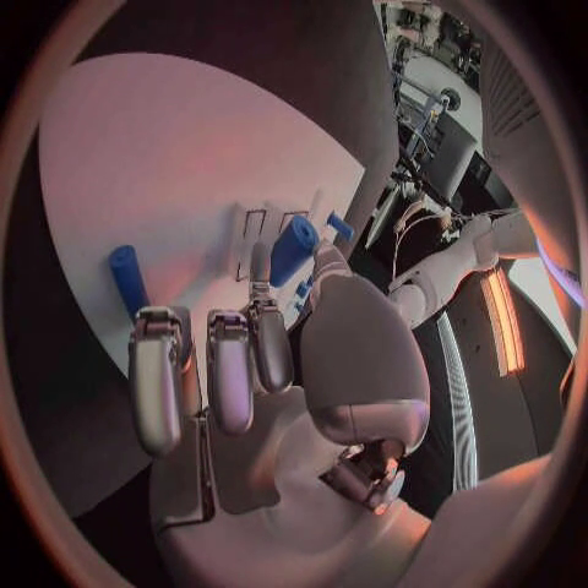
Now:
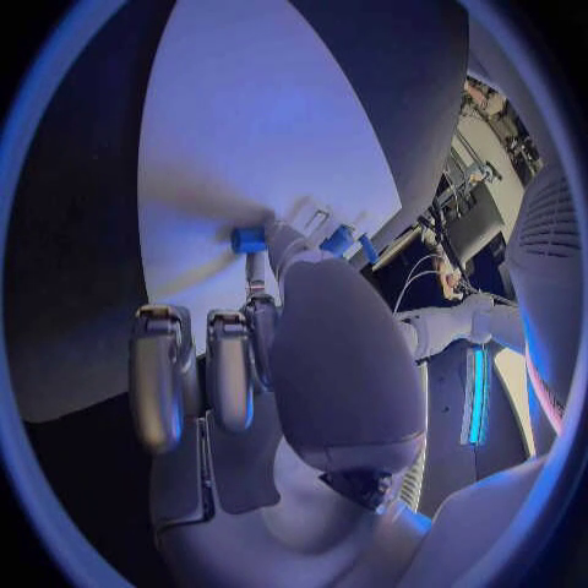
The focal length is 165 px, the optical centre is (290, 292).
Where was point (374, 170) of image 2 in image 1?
[307, 143]
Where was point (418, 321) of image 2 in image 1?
[419, 277]
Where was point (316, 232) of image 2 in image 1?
[262, 233]
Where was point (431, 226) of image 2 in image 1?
[408, 178]
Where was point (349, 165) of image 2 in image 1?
[271, 150]
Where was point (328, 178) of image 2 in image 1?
[252, 173]
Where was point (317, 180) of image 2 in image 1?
[239, 182]
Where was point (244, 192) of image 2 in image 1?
[162, 231]
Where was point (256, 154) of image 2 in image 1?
[156, 191]
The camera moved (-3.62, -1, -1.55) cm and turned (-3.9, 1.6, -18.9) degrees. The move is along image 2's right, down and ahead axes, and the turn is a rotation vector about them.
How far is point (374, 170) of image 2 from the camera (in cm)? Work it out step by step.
Same point in image 1: (307, 143)
Lens distortion: too large to triangulate
Estimated depth ≈ 13.7 cm
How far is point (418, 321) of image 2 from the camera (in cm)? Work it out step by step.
Same point in image 1: (419, 277)
Lens distortion: too large to triangulate
Estimated depth ≈ 34.8 cm
